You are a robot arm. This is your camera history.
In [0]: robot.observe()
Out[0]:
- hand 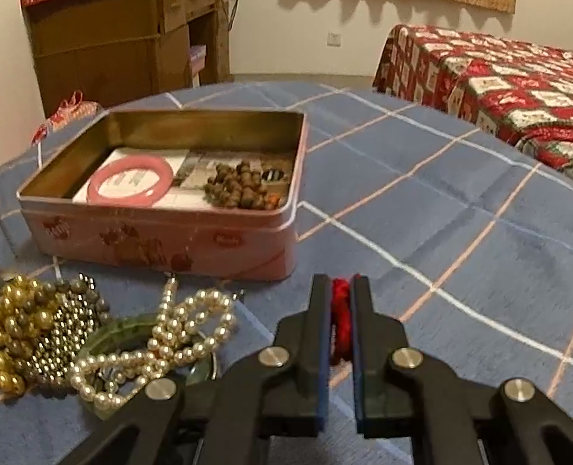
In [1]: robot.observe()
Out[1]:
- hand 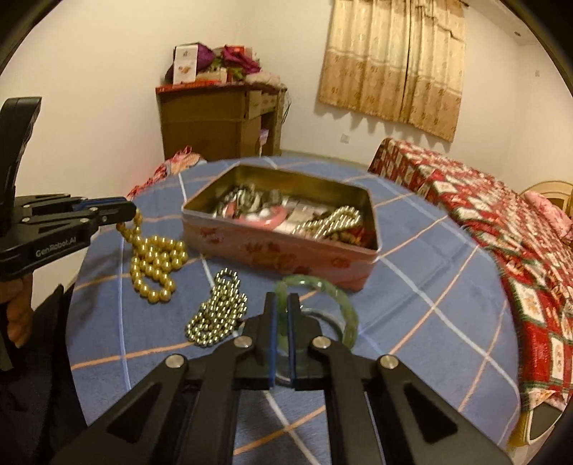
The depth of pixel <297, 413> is 11.3cm.
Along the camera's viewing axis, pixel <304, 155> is 227.5cm out.
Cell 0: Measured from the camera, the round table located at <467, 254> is 22.1cm away.
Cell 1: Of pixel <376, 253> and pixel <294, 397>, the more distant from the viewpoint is pixel <376, 253>.
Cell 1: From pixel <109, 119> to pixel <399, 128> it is 244.8cm.
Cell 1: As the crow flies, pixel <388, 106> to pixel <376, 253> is 223.9cm.
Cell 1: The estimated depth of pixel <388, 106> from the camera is 165.3cm.
